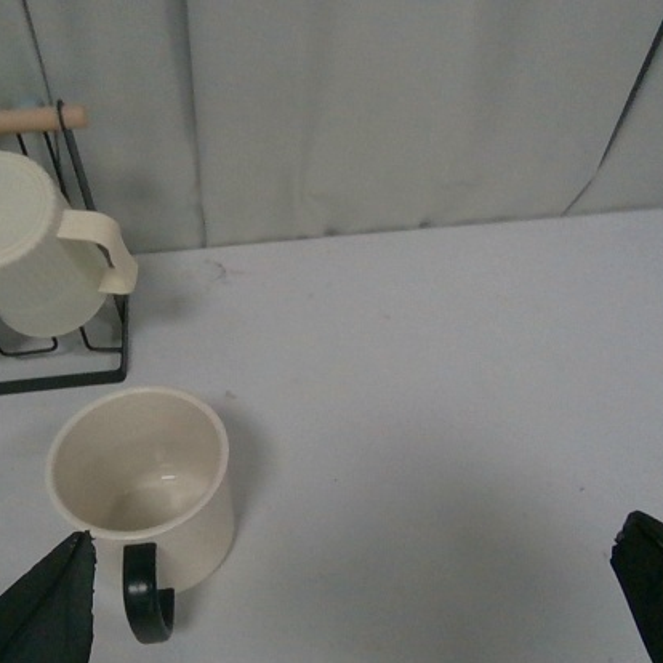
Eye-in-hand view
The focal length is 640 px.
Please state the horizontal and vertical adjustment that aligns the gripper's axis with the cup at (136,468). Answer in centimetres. left: 9.8 / down: 17.3
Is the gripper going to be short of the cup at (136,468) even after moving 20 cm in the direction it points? Yes.
